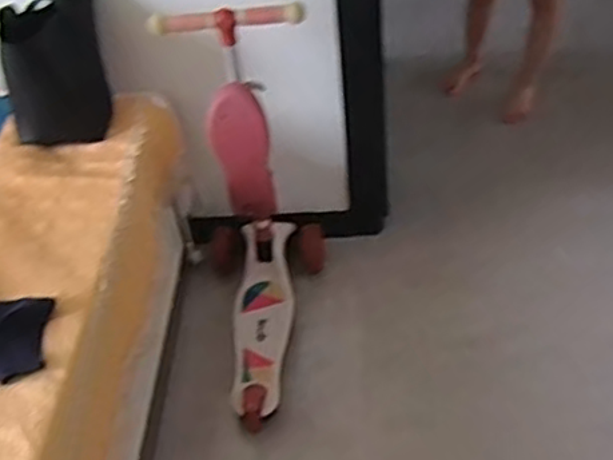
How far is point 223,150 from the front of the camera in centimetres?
140.9

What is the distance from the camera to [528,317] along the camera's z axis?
5.631 ft

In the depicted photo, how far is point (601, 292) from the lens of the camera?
68.28 inches

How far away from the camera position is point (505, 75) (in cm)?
223.1

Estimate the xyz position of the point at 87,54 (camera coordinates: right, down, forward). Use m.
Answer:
(-0.427, -0.343, 1.466)

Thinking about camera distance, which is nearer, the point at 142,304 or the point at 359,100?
the point at 142,304

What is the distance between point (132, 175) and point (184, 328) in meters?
0.422

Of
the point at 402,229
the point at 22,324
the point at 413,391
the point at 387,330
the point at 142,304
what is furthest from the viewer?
the point at 402,229

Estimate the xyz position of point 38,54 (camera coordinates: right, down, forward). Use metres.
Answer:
(-0.489, -0.320, 1.365)

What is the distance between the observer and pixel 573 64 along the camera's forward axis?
214.0 cm

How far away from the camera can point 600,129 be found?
206.1 cm

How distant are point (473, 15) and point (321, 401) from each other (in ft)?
4.128

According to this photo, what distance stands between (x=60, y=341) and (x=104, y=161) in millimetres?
435

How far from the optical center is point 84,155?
1449 mm

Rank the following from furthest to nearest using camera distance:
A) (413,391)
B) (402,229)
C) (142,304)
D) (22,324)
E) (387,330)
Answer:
(402,229)
(387,330)
(413,391)
(142,304)
(22,324)

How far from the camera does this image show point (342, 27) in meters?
1.541

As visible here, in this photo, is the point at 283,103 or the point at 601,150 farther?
the point at 601,150

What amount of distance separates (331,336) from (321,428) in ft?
0.798

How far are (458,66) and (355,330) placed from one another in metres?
0.979

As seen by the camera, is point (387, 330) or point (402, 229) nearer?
point (387, 330)

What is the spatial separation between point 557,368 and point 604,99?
2.965 feet

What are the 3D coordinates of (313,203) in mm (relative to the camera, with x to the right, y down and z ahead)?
(15, -62, 1801)

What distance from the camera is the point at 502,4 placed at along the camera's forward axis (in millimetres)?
2148
